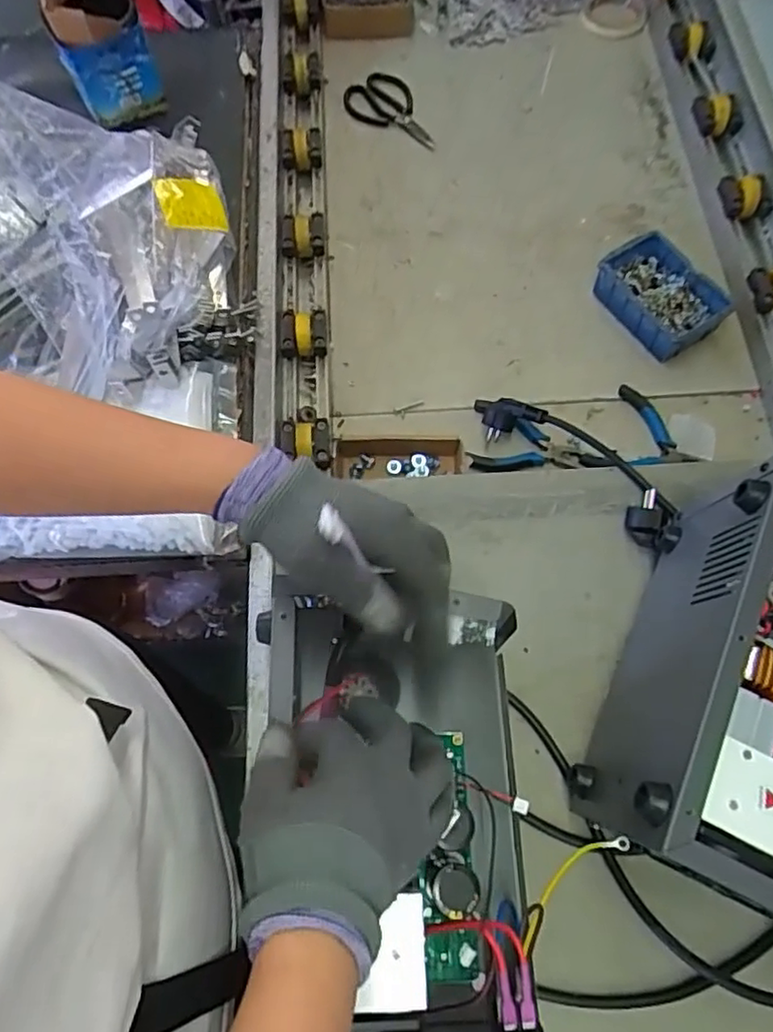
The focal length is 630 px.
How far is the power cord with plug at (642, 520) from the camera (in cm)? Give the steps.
Edge pixels: (478, 399), (679, 536)
True size ≈ 25.5 cm
Size in the image = √((679 − 478)² + (536 − 399)²) = 243 px
Distance from the camera = focal length × true size ÷ size in the image = 630 × 25.5 ÷ 243 = 66.1 cm
